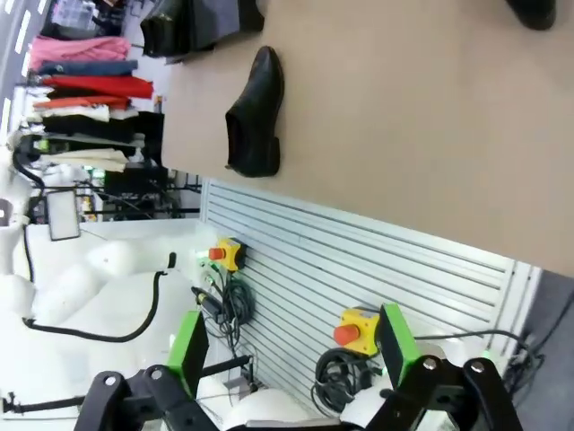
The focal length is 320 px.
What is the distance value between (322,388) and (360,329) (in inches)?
8.90

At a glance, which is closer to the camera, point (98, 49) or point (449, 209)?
point (449, 209)

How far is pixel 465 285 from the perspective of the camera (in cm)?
49.8

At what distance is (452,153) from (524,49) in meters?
0.18

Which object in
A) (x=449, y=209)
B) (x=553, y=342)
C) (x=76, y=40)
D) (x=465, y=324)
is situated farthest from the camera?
(x=76, y=40)

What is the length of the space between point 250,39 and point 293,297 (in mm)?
648

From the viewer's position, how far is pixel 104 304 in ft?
5.98

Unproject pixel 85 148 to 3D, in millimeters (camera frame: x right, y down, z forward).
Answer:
(-1285, -461, 1763)

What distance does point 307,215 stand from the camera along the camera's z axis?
30.57 inches

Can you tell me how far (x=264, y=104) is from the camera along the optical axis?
584 mm

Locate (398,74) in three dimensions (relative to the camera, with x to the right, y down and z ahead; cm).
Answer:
(16.2, -21.5, 43.0)

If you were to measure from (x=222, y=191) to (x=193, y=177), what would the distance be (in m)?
1.79

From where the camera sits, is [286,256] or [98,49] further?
[98,49]

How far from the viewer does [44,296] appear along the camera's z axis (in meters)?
0.72

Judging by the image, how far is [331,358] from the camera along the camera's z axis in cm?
69.8

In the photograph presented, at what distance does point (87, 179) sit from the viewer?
270.4cm

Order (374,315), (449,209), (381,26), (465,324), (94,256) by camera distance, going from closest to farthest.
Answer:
(449,209) < (381,26) < (465,324) < (374,315) < (94,256)

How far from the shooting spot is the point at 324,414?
741 millimetres

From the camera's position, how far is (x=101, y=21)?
5.29m

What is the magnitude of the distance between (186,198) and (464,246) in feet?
9.11

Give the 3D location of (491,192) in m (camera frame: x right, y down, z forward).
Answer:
(0.249, -0.035, 0.348)

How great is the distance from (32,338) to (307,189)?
202.7cm

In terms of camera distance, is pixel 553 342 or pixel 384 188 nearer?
pixel 384 188
